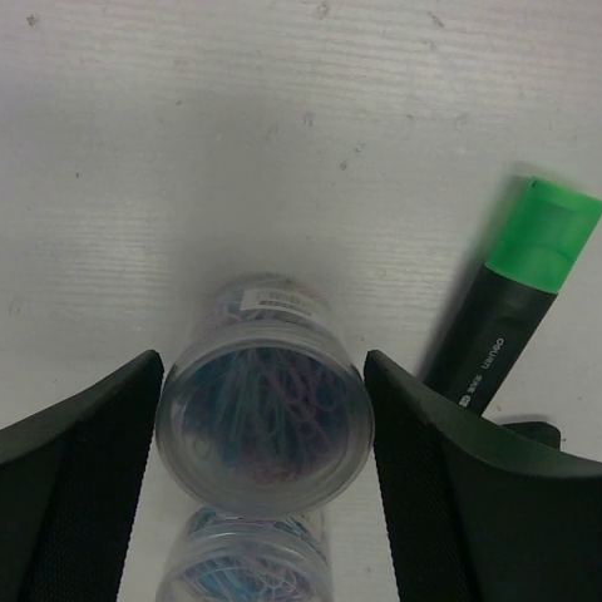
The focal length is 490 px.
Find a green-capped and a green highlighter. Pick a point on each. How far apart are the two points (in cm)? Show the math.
Green-capped: at (547, 231), depth ≈ 15.2 cm
Green highlighter: at (517, 285), depth ≈ 15.8 cm
Gap across the image ≈ 1.8 cm
Depth gap = 15.8 − 15.2 = 0.6 cm
Total distance = √(gap across the image² + depth gap²) = √(1.8² + 0.6²) = 1.9 cm
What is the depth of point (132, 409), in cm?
11.4
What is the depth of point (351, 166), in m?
0.159
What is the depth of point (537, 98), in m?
0.153
